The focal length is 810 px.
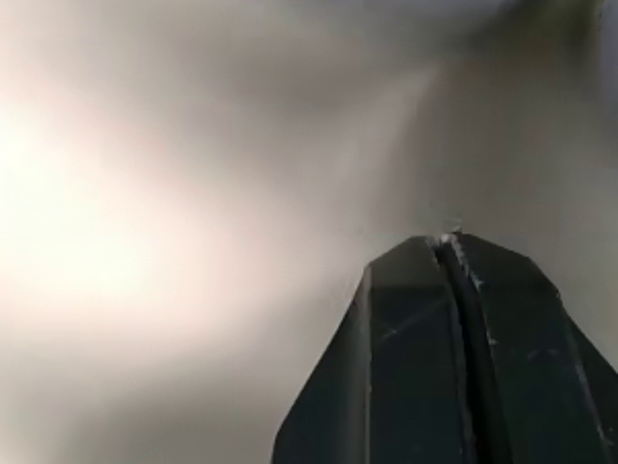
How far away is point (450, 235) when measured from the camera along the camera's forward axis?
0.103 meters

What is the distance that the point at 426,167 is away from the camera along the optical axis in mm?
108

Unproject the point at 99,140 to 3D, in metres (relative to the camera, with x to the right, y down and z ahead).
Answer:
(-0.028, -0.012, 0.113)

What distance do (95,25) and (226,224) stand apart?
3.6 cm

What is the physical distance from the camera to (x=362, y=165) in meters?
0.109

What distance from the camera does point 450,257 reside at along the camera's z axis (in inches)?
3.62

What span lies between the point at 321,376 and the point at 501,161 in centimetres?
4.7

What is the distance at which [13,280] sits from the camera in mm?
108

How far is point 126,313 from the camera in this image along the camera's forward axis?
106 millimetres

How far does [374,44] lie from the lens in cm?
11.3

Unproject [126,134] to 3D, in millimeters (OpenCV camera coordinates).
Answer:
(-25, -13, 113)

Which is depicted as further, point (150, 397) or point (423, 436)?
point (150, 397)

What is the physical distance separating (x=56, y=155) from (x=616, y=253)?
76 millimetres

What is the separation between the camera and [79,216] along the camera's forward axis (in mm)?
111

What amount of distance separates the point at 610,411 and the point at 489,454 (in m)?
0.011

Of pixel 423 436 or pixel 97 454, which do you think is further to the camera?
pixel 97 454

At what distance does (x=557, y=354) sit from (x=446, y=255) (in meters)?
0.028

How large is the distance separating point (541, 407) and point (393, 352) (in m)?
0.013

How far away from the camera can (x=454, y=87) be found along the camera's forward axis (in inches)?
4.33

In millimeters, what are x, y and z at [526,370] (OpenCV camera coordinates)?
(18, 11, 65)
